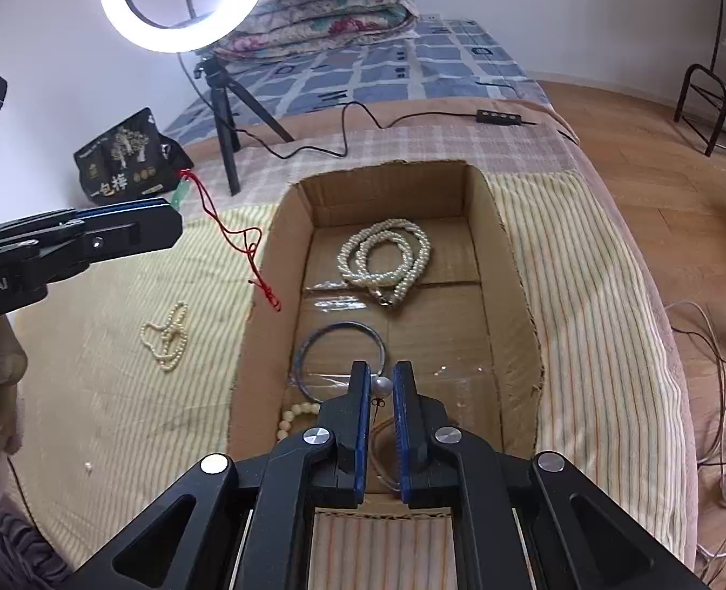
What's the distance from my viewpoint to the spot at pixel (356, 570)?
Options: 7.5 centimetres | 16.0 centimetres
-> 16.0 centimetres
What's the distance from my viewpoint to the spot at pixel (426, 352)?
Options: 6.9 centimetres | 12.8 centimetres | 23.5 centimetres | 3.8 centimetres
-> 23.5 centimetres
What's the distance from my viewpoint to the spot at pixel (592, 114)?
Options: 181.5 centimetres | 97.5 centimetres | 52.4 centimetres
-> 97.5 centimetres
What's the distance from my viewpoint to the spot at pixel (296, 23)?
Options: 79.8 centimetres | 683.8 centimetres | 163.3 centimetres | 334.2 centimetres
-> 79.8 centimetres
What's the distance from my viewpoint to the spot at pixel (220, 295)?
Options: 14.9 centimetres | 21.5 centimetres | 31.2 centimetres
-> 31.2 centimetres
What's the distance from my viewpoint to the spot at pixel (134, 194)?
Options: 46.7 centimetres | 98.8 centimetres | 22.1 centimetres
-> 46.7 centimetres
